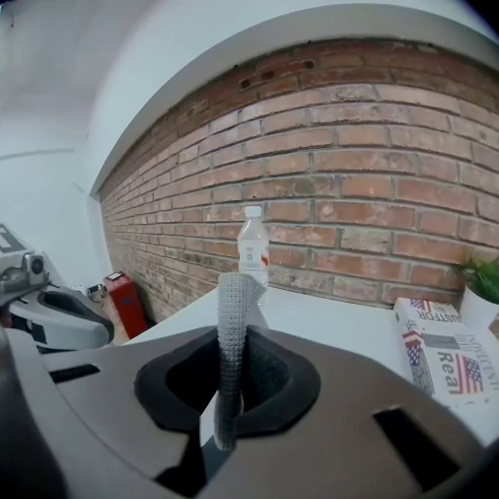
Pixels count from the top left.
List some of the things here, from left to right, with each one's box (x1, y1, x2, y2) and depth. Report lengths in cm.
red box: [104, 272, 147, 339]; 94.7 cm
clear plastic bottle: [238, 206, 269, 306]; 28.1 cm

